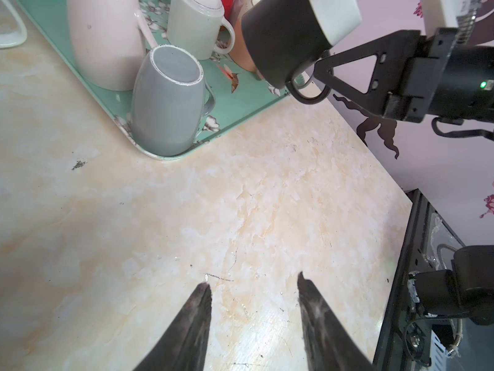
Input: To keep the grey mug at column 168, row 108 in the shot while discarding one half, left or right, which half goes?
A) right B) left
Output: A)
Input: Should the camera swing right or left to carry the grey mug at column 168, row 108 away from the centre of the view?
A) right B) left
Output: A)
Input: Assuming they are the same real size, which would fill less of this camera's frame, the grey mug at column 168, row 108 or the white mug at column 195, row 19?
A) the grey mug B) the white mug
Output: B)
